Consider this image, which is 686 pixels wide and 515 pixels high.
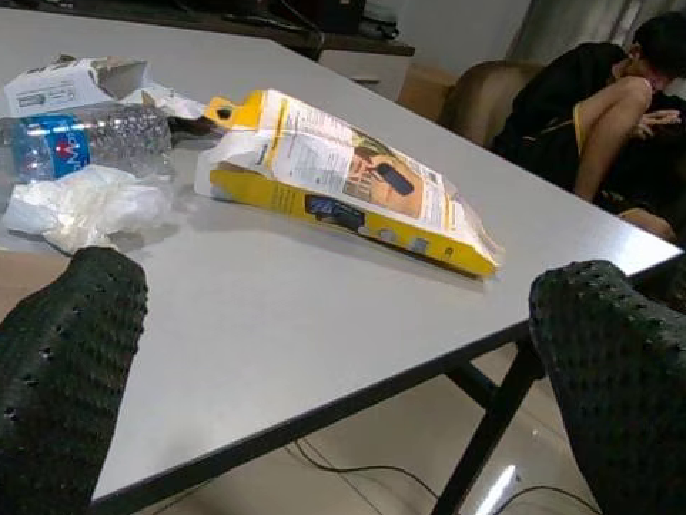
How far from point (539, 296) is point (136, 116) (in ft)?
1.058

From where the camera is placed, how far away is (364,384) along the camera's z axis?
0.901 ft

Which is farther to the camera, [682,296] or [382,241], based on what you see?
[682,296]

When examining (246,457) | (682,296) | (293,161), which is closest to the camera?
(246,457)

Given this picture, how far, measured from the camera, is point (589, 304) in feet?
0.282

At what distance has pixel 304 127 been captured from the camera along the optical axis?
39.1cm

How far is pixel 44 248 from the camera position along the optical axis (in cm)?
28.0

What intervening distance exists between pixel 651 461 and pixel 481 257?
319mm

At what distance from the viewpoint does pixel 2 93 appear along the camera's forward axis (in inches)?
13.57

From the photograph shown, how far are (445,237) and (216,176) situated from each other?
156 millimetres

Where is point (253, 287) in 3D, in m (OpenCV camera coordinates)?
(-0.050, 0.016, 0.315)

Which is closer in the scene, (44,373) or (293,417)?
(44,373)

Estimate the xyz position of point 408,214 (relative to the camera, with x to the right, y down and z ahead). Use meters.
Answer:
(0.042, -0.029, 0.381)

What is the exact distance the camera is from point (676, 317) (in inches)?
3.04

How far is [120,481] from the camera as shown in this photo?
0.194 metres

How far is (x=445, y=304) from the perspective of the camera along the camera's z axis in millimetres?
359

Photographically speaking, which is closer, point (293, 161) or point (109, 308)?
point (109, 308)

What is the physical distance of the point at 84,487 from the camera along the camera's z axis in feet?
0.243

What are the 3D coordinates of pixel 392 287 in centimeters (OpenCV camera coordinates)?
(3.0, 1.8, 35.9)

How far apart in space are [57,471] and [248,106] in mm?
362

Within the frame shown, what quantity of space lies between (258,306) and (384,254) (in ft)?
0.385

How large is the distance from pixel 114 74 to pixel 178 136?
0.090 meters

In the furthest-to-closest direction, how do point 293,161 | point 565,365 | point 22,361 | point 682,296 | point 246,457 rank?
point 682,296 > point 293,161 > point 246,457 > point 565,365 > point 22,361
